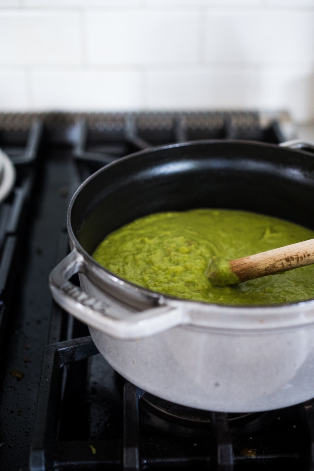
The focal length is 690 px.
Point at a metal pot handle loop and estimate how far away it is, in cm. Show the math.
Location: (103, 311)
Opposite edges: (49, 280), (185, 323)
Size in pixels = √((185 − 49)² + (323 − 280)²) = 143 px
Actual size ≈ 10.2 cm
Distance = focal length × actual size / size in pixels = 690 × 10.2 / 143 = 49.2 cm
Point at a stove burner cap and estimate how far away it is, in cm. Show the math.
Location: (195, 418)
Opposite edges: (139, 412), (271, 420)
Size in pixels = √((271 − 139)² + (420 − 412)²) = 132 px
Actual size ≈ 11.7 cm
Distance = focal length × actual size / size in pixels = 690 × 11.7 / 132 = 61.2 cm
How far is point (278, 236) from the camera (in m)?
0.734
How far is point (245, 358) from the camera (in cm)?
51.6
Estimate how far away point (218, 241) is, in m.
0.725
